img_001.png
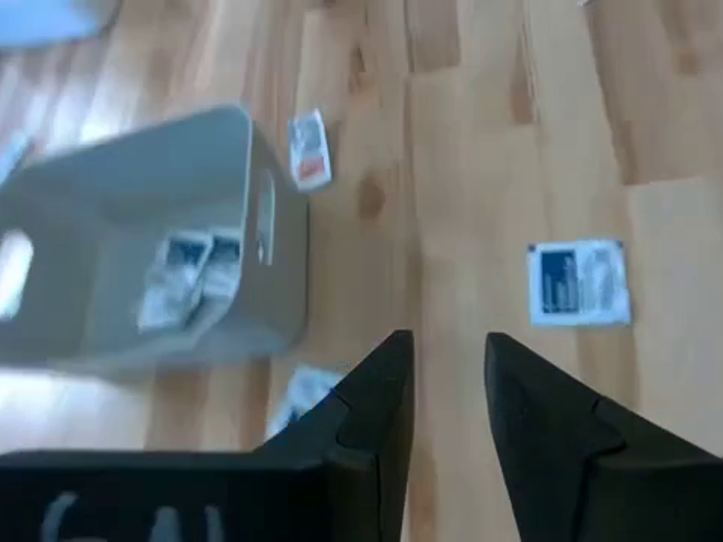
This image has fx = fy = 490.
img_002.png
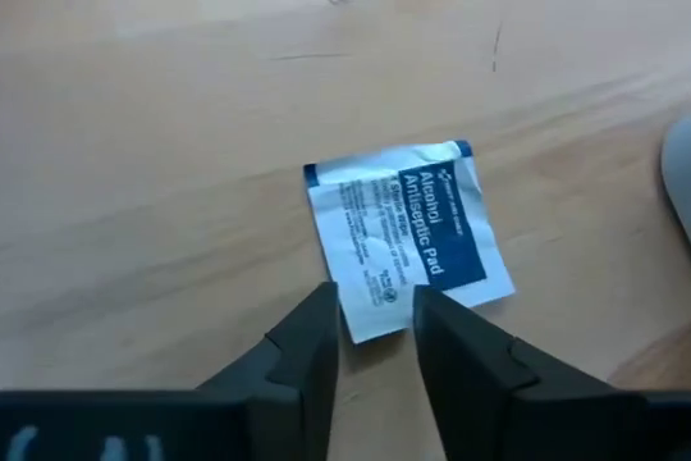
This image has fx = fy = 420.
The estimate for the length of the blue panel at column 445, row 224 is 3.6cm.
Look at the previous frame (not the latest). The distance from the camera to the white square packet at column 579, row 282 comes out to 27.0cm.
